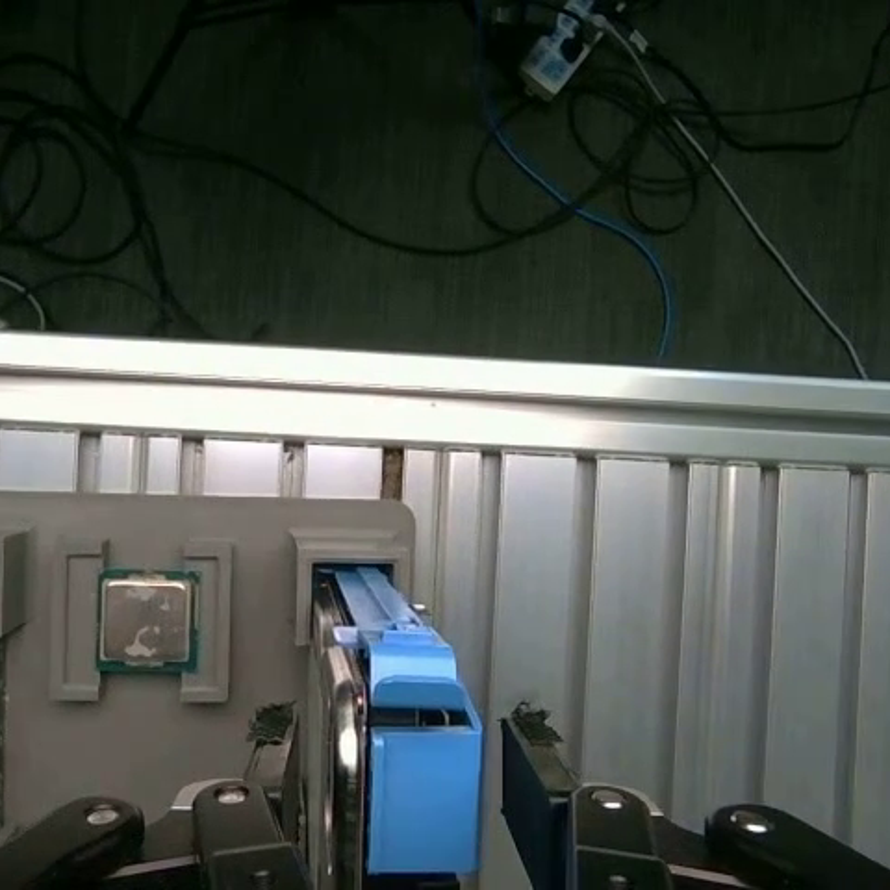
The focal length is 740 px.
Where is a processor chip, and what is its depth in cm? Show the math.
Pixel: (145, 607)
Edges: (147, 572), (147, 670)
Span in the image = 670 - 572 = 98 px
True span ≈ 3.6 cm
Depth = focal length × true span / span in the image = 740 × 3.6 / 98 = 27.2 cm
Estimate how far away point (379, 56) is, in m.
1.102
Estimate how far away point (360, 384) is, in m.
0.291
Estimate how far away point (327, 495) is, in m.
0.290
